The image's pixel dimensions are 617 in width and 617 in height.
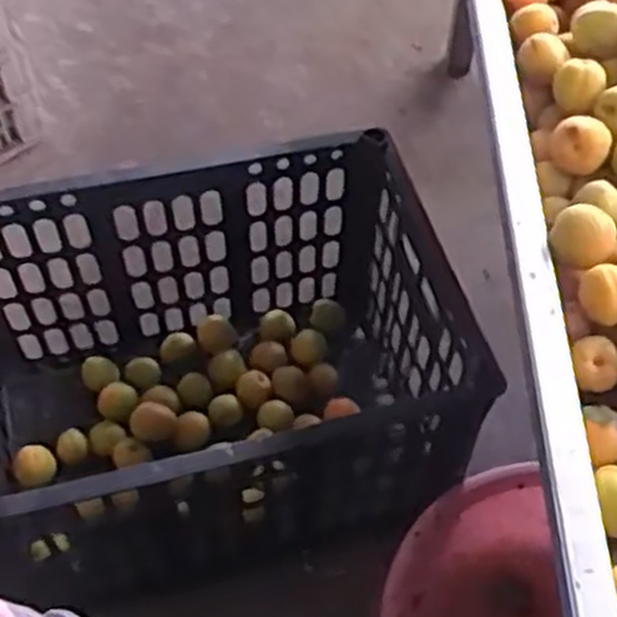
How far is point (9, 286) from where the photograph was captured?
93.5 cm

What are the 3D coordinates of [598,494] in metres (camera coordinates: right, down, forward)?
(0.179, 0.114, 0.521)

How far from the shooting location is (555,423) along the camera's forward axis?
533mm

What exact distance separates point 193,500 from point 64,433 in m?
0.182

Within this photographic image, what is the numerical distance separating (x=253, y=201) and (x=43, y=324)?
0.291 metres

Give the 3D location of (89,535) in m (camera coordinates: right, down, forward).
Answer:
(-0.210, 0.218, 0.838)

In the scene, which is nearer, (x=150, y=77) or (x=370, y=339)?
(x=370, y=339)

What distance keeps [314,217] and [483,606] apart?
1.490ft

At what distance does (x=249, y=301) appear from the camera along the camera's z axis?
3.484 feet

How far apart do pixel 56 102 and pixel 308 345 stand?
1.952 ft

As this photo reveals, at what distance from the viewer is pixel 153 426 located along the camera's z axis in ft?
3.143

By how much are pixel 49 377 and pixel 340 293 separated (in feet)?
1.182

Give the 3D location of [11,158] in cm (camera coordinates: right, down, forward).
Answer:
(-41.9, -21.1, 127.8)

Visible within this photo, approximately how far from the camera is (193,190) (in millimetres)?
898

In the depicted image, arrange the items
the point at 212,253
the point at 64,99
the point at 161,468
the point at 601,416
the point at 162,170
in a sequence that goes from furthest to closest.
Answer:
the point at 64,99, the point at 212,253, the point at 162,170, the point at 161,468, the point at 601,416

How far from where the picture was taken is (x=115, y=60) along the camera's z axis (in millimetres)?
1432

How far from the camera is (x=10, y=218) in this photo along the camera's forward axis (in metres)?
0.865

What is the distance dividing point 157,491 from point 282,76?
0.799 metres

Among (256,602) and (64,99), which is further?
(64,99)

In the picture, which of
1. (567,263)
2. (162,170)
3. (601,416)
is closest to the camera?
(601,416)

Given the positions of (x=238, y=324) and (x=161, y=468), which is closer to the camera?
(x=161, y=468)

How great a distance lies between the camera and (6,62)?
1.201m

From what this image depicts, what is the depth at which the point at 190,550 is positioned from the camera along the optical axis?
0.874 metres
